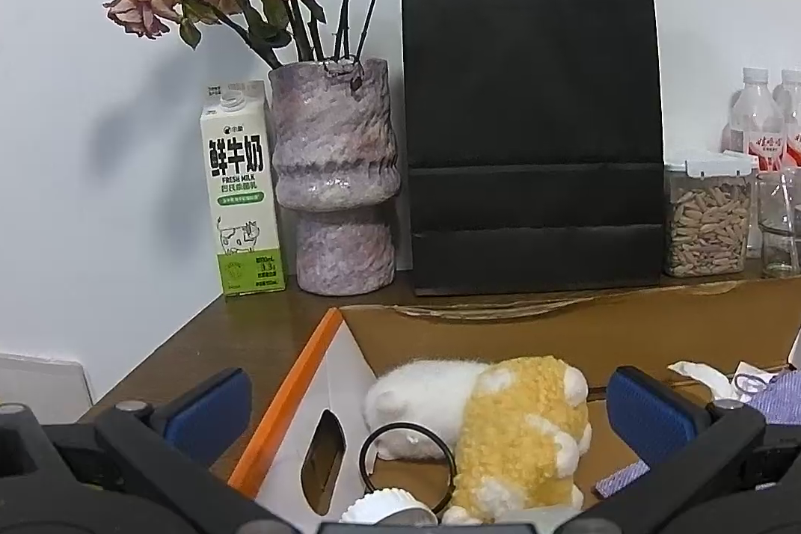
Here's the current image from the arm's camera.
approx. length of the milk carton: 23.3 cm
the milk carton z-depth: 58.1 cm
